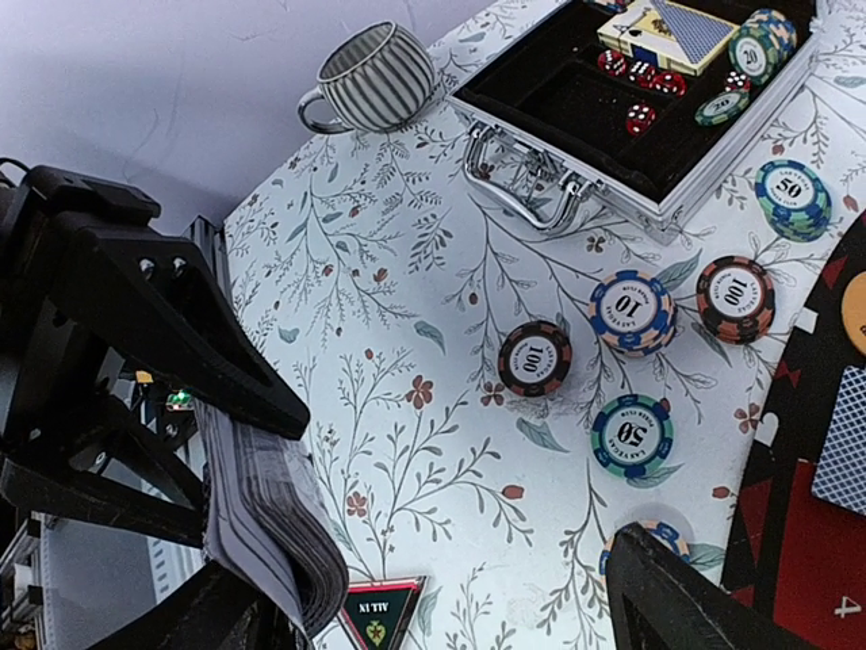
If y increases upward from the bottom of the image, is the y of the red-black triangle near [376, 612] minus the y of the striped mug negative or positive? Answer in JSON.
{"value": "negative"}
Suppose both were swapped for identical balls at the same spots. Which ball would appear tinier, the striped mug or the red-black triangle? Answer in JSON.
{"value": "the striped mug"}
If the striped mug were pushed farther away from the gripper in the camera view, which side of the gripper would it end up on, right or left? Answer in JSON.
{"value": "left"}
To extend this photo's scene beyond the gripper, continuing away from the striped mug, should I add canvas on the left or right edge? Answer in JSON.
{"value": "right"}
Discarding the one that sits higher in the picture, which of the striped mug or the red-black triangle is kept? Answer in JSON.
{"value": "the red-black triangle"}
